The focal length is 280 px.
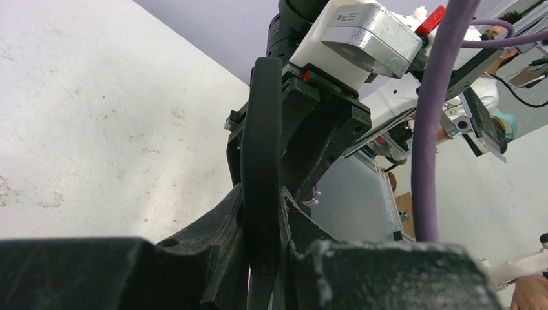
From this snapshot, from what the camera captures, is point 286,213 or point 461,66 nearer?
point 286,213

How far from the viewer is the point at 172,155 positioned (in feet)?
1.592

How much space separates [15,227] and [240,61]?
2.027ft

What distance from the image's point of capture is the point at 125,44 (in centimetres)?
55.2

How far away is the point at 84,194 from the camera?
36.1 centimetres

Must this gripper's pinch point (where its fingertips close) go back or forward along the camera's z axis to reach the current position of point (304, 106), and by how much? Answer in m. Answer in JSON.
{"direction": "forward", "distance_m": 0.033}

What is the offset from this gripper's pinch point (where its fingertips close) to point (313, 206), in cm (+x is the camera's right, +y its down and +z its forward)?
(10.6, 10.2, 53.7)

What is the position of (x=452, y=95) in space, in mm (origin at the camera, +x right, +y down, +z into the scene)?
(299, -104, 460)

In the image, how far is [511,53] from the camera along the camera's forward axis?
0.656m

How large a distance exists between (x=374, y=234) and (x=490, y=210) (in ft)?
6.452

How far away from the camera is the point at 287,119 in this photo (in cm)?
19.0

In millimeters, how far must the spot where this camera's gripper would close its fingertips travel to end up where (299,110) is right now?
65

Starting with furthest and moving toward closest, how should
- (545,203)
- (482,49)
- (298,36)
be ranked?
1. (545,203)
2. (482,49)
3. (298,36)

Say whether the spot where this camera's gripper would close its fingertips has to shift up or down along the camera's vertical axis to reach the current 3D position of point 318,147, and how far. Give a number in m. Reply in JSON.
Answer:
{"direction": "up", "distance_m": 0.025}

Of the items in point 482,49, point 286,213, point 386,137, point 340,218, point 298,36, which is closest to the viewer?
point 286,213

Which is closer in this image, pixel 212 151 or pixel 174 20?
pixel 212 151

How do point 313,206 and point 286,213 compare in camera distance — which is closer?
point 286,213

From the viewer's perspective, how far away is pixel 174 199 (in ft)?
1.451

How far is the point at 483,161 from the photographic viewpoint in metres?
2.371

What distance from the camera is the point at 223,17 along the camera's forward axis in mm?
701

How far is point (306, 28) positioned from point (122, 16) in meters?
0.535

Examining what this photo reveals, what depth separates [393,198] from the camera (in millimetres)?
1046

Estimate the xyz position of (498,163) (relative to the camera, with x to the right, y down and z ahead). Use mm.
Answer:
(1872, 38, 2287)

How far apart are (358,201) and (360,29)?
2.511 feet

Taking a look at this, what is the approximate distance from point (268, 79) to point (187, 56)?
2.079ft

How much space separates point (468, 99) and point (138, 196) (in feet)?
2.392

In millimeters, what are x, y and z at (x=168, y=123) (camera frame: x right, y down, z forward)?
(-193, -66, 518)
